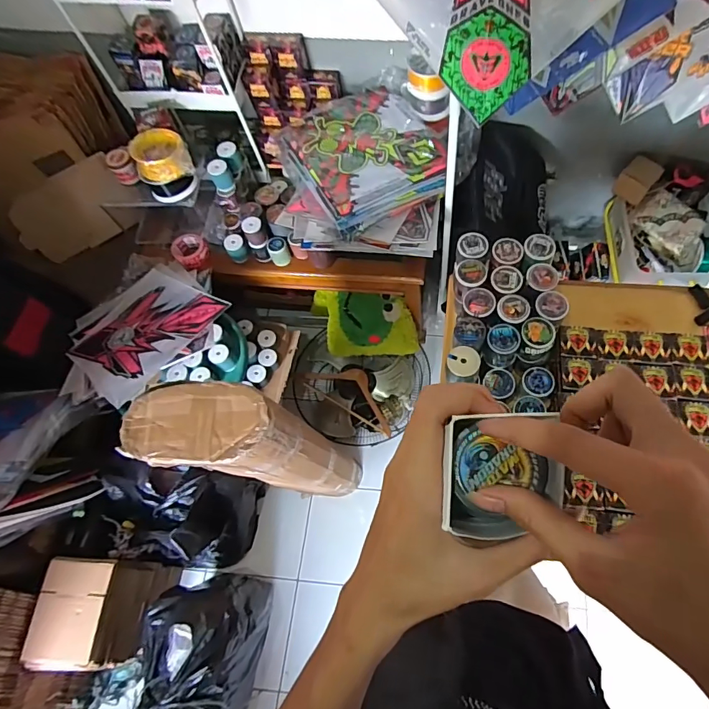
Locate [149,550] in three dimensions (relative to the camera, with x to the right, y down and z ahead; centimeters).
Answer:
(-62.1, 61.4, 145.5)

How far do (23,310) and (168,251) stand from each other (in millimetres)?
407

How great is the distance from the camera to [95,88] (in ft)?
5.063

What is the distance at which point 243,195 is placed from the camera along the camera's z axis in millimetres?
1468

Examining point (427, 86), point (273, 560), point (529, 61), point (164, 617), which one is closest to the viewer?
point (529, 61)

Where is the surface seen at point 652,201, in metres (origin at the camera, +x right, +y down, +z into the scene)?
(0.987, -0.503, 1.374)

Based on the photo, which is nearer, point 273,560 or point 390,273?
point 390,273

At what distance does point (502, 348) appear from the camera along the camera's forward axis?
70.3cm

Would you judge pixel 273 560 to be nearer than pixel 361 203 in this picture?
No

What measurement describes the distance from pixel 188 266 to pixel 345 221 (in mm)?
531

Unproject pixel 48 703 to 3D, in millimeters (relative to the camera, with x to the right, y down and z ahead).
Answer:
(-814, 951, 1288)

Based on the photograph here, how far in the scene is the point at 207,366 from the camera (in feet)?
4.281

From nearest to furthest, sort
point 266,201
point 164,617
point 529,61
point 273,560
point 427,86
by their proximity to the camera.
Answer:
point 529,61, point 164,617, point 427,86, point 266,201, point 273,560

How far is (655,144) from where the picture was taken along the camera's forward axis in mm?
1359

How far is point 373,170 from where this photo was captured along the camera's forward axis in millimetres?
1230

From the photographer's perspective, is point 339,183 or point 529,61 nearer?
point 529,61

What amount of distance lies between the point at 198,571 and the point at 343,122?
58.11 inches

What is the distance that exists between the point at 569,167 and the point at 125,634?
2.000 m

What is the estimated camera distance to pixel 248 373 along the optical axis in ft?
4.573

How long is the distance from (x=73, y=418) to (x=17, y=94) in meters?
0.929

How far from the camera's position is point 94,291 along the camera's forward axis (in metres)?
1.483

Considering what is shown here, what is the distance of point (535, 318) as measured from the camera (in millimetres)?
718

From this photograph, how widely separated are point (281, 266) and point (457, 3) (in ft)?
2.719
